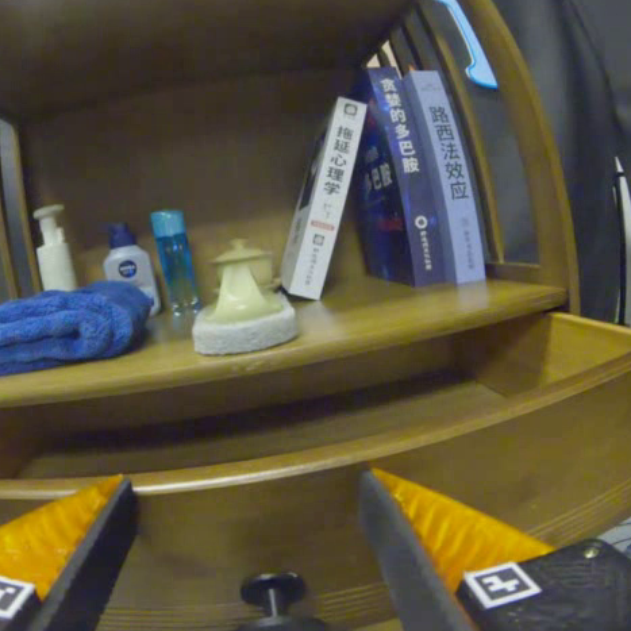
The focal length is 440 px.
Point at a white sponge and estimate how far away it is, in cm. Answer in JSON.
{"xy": [241, 335], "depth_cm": 28.2}
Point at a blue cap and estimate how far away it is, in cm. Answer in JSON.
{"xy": [168, 218], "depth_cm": 51.2}
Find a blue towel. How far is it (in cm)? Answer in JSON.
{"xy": [54, 329], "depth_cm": 31.9}
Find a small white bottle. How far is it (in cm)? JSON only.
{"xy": [126, 261], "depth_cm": 53.7}
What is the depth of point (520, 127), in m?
0.278
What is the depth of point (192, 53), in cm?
46.4
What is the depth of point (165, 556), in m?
0.149
